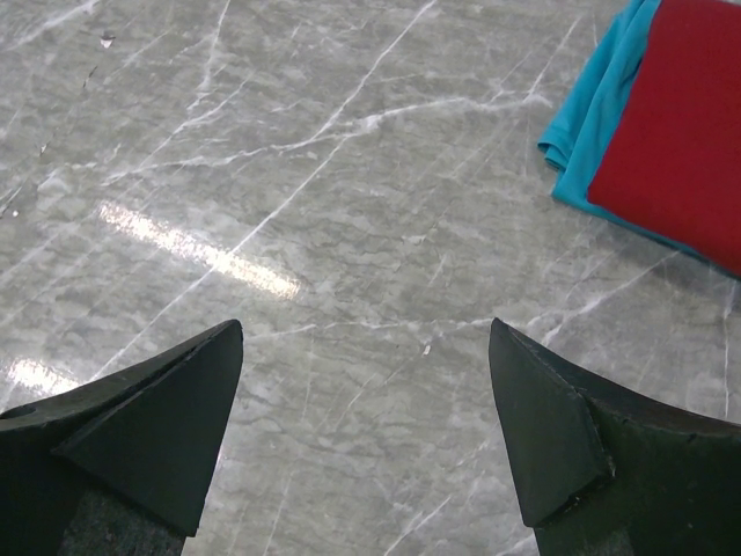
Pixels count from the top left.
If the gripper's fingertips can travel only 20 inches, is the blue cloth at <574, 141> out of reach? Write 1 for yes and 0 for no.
0
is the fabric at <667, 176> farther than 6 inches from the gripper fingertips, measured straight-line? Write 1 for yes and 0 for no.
1
